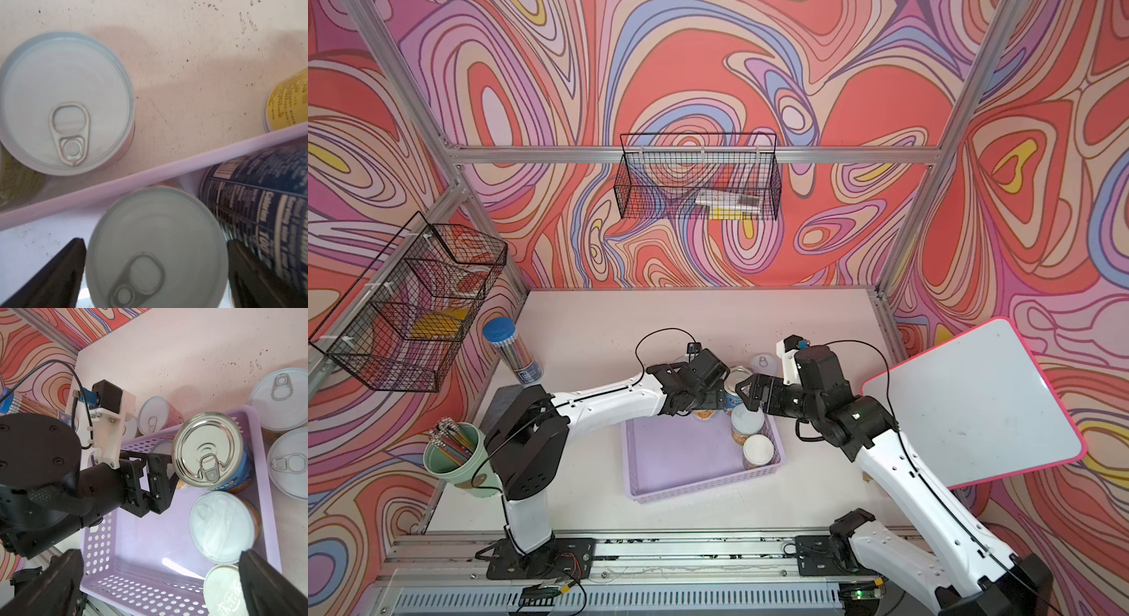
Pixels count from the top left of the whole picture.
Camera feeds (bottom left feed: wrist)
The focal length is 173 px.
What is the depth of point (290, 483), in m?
0.195
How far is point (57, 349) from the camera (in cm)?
71.5
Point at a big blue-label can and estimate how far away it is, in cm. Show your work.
Position in the image: (208, 449)
Opposite edges: (209, 489), (220, 413)
Span in pixels = sqrt((220 - 209)**2 + (489 - 413)**2) = 77 px
True span ~ 8.5 cm
Distance = focal length * true span / span in pixels = 173 * 8.5 / 77 = 19.1 cm
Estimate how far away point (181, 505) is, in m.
0.332
